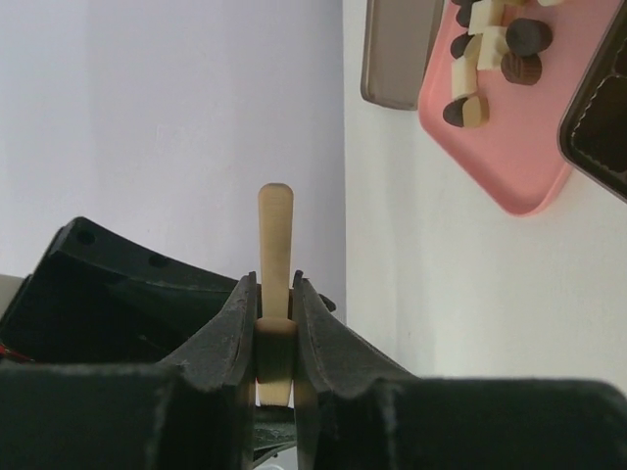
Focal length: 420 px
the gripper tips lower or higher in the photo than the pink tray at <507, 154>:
Lower
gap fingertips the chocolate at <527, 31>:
30.7 cm
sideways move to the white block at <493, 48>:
Right 18.0 cm
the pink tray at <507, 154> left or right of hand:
Right
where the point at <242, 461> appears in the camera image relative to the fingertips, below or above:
Below
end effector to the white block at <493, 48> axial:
26.3 cm
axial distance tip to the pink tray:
20.4 cm
